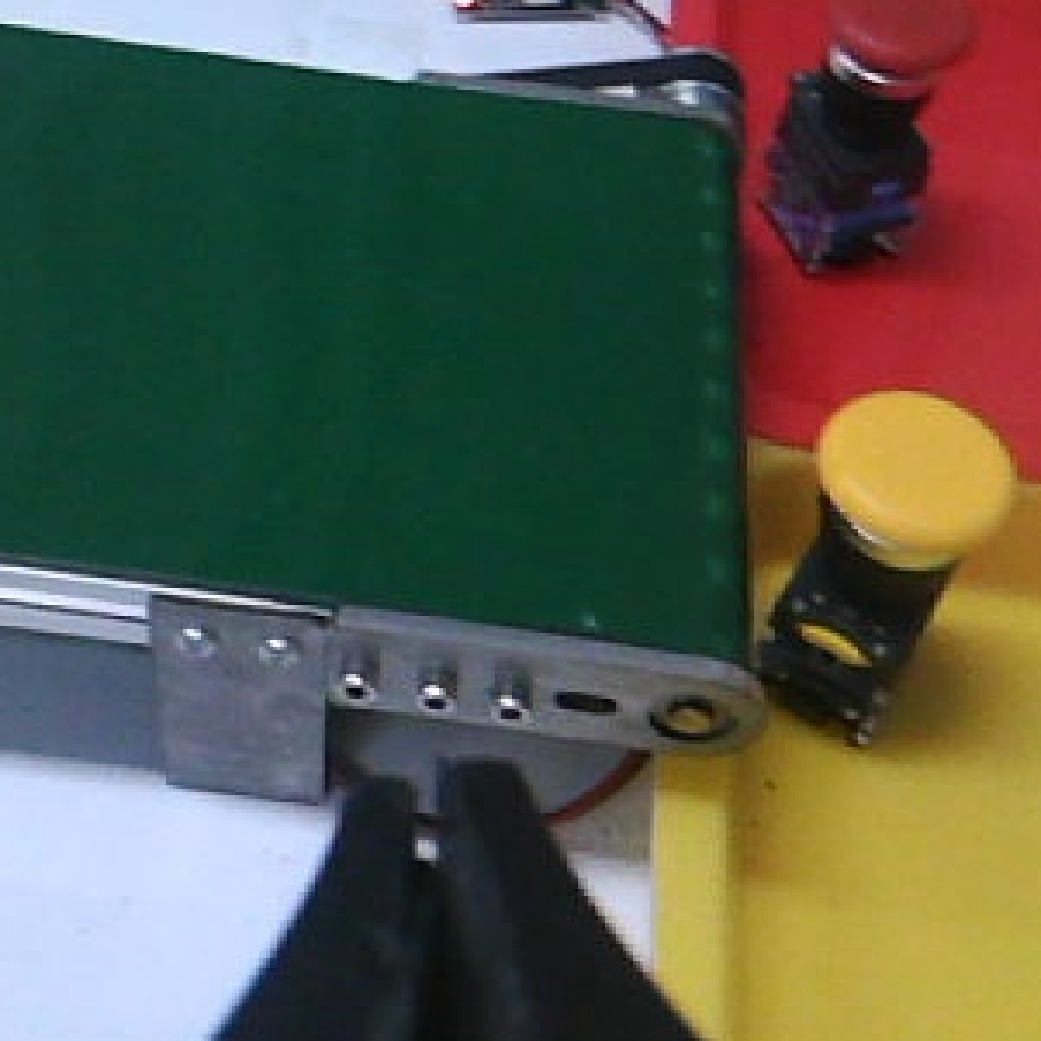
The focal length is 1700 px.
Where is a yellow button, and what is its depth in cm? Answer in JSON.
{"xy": [918, 472], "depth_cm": 32.9}
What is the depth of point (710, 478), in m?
0.336
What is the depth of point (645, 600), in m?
0.315
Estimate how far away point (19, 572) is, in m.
0.311
